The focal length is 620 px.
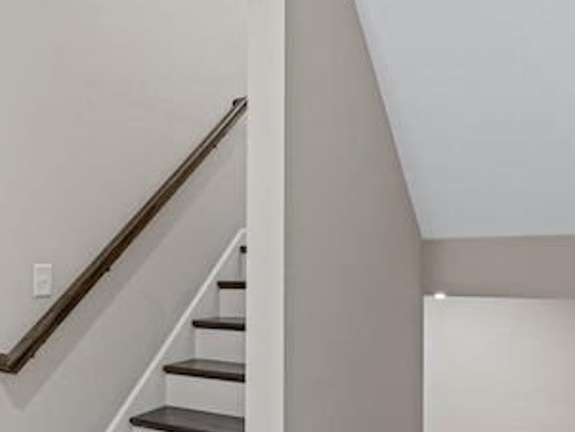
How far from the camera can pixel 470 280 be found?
9.17 feet

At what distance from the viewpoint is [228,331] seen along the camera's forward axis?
2.85m

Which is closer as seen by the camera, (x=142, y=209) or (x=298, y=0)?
(x=298, y=0)

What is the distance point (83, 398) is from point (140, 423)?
29cm

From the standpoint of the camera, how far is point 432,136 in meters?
2.49

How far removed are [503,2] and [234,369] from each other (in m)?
1.75

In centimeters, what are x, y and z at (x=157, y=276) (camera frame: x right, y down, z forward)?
(-59, 28, 275)

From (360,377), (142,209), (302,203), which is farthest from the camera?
(142,209)

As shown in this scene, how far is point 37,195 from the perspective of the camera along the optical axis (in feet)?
7.02

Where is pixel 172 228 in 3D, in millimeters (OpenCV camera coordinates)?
(-540, 63, 2870)

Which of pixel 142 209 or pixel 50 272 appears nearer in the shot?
pixel 50 272

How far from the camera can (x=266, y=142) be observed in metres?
1.69

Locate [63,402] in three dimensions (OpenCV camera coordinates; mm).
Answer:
(-821, 685, 2186)

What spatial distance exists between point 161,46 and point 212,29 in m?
0.54

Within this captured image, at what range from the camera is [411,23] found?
87.1 inches

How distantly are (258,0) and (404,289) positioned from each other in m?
1.40

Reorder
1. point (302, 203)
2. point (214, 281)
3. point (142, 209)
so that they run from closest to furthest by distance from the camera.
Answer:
1. point (302, 203)
2. point (142, 209)
3. point (214, 281)

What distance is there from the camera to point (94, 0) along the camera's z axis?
2440mm

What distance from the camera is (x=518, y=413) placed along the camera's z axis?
13.9 ft

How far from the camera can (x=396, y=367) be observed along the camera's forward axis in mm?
2567

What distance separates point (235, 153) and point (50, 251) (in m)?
1.48

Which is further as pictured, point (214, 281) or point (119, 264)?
point (214, 281)

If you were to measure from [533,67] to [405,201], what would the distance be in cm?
76
